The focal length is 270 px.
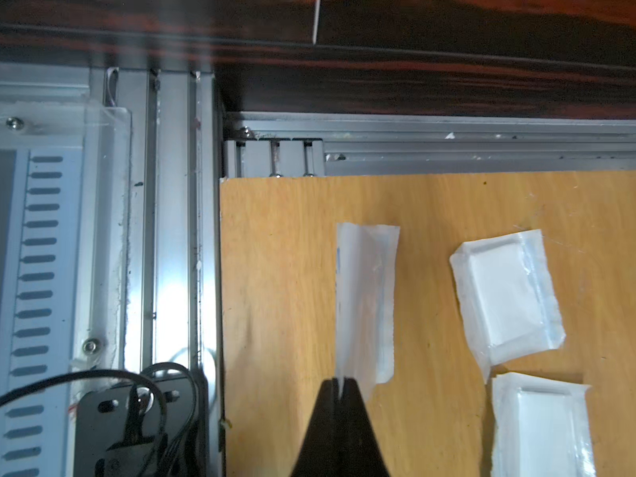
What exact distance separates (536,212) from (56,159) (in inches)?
16.25

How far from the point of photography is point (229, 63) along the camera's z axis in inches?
8.83

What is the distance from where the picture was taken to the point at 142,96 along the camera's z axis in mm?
227

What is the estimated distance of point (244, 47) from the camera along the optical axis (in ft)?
0.69

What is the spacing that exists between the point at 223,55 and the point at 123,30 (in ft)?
0.21

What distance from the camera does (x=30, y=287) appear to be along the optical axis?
0.635 feet

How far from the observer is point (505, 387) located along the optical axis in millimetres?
211

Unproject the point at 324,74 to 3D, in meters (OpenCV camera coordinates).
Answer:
(0.007, -0.137, 0.242)

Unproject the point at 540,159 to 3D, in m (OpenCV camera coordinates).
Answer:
(0.256, -0.084, 0.293)

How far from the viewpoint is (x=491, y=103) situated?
0.29 meters

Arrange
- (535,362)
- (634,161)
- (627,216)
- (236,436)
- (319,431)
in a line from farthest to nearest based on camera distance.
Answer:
(634,161) > (627,216) > (535,362) > (236,436) > (319,431)

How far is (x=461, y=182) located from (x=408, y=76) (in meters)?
0.11

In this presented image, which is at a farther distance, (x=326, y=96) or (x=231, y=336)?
(x=326, y=96)

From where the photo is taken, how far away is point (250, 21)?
0.629 ft

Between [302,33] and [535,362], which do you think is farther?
[535,362]

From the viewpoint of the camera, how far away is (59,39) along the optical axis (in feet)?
0.66

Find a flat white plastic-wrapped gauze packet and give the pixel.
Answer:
(363,297)

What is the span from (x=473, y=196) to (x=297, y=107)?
0.19 metres
